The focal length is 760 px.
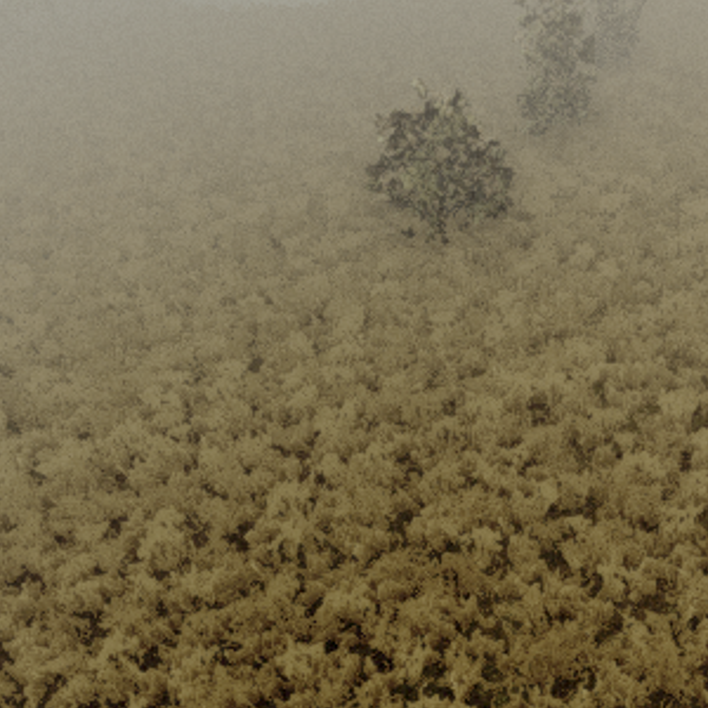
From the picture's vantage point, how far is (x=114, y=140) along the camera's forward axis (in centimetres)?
2858

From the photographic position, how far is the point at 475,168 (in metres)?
16.7

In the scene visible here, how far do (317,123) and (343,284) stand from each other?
11.6m

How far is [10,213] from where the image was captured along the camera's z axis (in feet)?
76.1

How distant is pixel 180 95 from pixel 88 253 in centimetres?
1302

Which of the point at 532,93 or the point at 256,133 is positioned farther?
the point at 256,133

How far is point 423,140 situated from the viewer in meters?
16.4

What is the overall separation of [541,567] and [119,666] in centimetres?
524

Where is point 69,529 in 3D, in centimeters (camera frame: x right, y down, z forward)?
(-404, 260, 1121)

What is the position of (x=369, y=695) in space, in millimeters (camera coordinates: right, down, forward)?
(178, 3760, 7915)

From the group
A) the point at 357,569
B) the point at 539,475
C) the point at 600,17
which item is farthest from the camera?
the point at 600,17

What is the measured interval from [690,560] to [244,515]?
20.2ft

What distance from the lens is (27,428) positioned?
14145 millimetres

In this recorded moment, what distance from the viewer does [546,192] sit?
18.2 metres

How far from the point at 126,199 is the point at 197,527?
46.0 feet

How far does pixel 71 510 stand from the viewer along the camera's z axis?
11.2 meters

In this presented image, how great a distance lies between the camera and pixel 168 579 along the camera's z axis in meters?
10.2

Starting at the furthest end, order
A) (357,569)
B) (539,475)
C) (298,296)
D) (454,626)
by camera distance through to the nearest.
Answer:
1. (298,296)
2. (539,475)
3. (357,569)
4. (454,626)

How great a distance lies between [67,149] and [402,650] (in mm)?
24301

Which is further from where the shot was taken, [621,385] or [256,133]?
[256,133]

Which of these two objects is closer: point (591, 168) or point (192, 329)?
point (192, 329)

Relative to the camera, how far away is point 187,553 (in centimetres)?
1065

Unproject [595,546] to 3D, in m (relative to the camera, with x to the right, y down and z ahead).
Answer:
(2.95, 2.34, 8.66)
